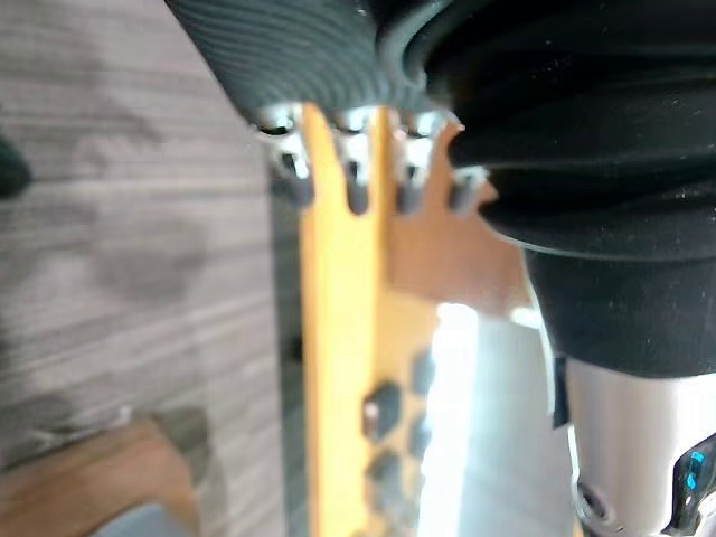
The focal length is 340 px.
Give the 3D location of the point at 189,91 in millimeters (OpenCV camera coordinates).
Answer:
(-291, -309, 554)

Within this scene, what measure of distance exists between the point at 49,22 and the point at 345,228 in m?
0.47

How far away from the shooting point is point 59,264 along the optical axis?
1.578 ft

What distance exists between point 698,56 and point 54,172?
0.63 meters

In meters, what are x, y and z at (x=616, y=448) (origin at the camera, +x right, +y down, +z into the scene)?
(0.060, 0.041, 0.082)

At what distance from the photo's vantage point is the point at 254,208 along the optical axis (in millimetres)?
686

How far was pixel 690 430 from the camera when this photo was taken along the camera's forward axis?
7.4 cm

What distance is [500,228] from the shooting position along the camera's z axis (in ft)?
0.25

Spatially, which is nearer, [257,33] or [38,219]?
[257,33]

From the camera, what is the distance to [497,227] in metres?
0.08

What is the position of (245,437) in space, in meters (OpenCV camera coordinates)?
(-0.288, 0.373, 0.800)

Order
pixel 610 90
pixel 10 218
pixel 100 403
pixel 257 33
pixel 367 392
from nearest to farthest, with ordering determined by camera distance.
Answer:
pixel 610 90 → pixel 257 33 → pixel 10 218 → pixel 100 403 → pixel 367 392

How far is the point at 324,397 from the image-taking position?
0.67 m

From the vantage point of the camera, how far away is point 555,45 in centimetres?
5.0

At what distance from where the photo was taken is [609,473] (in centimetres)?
8.5

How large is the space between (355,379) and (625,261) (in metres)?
0.71

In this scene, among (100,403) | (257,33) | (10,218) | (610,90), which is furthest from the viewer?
(100,403)

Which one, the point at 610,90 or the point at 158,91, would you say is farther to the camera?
the point at 158,91

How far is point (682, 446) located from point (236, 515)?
100.7cm

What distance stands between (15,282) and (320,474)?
61.8 centimetres

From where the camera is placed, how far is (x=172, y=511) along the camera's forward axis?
1.573 feet

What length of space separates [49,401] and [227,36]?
662mm

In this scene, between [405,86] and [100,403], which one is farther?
[100,403]
